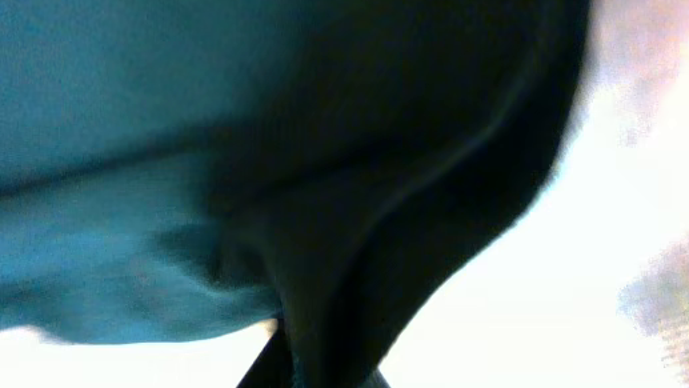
Camera-to-point (549,112) range? Measure in m.
=> roughly 0.084 m
Give me the range from the camera to point (572,226). Measure in m.
=> roughly 0.098 m
Figure out the depth difference between point (685,376) and the closer point (683,218)
Measure in m.
=> roughly 0.028 m
Say whether point (171,132) sits closer to the lens than point (483,366) does.
=> yes
How far does point (459,196) lie from the point of view of this shot? Measure in m.
=> roughly 0.099 m
How far is point (572,226) from point (171,132)? Measure in m.
=> roughly 0.091 m
Measure point (685,376) to point (549,112), straight line. Measure in m.
=> roughly 0.093 m
